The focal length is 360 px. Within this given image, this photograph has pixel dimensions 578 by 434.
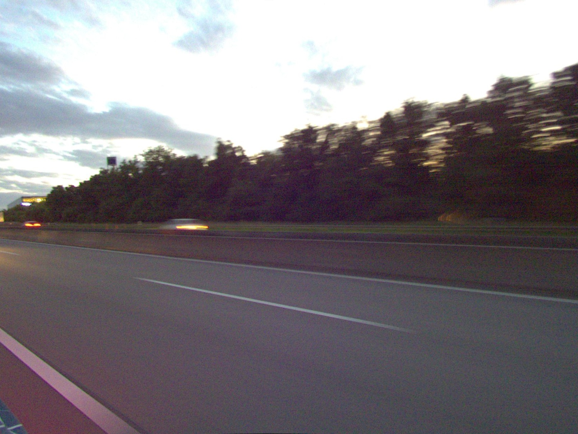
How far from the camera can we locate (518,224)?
82.2ft

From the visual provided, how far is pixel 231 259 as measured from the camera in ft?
42.3

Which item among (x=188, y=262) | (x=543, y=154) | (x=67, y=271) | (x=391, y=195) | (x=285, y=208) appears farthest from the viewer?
(x=285, y=208)

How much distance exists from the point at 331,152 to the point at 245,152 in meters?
18.3

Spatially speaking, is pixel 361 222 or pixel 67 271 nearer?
pixel 67 271

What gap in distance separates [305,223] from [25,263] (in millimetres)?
30415

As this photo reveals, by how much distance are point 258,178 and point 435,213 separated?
104 ft

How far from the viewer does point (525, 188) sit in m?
30.3

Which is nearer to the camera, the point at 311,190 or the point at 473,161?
the point at 473,161

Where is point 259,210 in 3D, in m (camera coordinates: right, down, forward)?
(-3.98, -0.88, 47.73)

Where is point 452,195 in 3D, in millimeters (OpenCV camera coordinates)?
(14420, -1859, 32741)

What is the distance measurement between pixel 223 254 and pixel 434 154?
31.0m

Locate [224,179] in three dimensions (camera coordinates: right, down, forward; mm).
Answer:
(-10580, -5847, 57943)

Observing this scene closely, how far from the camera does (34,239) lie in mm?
27728

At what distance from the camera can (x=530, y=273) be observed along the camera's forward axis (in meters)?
7.51

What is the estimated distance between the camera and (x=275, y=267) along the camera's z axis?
1132cm

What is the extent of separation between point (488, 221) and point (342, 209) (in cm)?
1579

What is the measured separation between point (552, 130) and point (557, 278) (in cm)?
3012

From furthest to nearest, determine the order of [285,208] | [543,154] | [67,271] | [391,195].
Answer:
[285,208], [391,195], [543,154], [67,271]

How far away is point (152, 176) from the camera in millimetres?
70953

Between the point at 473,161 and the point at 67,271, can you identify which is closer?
the point at 67,271

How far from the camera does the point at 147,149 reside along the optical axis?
6930 cm

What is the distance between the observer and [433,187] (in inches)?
1422
